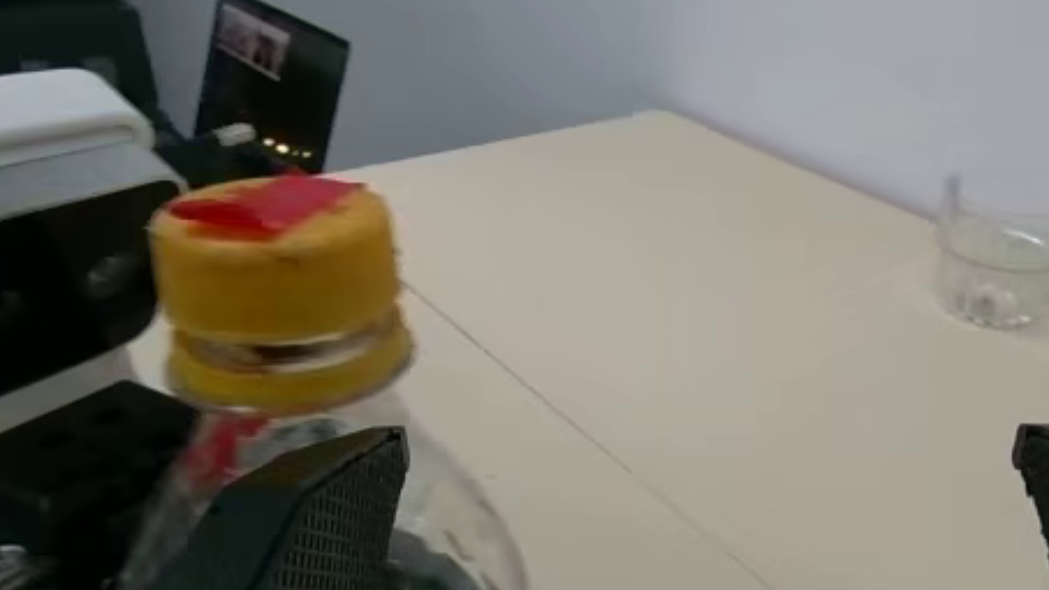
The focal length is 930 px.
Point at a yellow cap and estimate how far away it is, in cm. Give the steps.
Position in the image: (316, 281)
Edges: (165, 310), (396, 276)
Span in the image = √((396 - 165)² + (310 - 276)²) = 233 px
Actual span ≈ 2.7 cm
Distance = focal length × actual span / span in the image = 930 × 2.7 / 233 = 10.8 cm
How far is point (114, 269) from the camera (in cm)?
15.8
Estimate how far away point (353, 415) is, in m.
0.114
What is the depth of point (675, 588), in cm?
37.5
